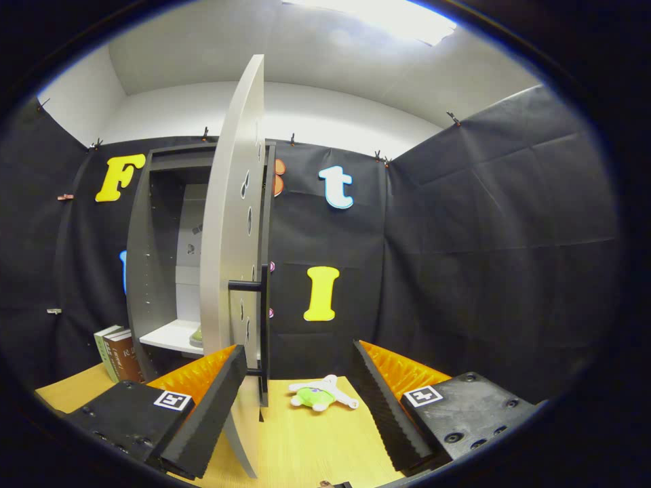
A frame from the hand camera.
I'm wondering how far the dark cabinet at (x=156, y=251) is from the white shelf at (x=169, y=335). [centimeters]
31.8 cm
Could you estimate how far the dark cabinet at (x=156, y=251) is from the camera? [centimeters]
57.4 cm
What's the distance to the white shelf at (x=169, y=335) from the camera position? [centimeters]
49.5 cm
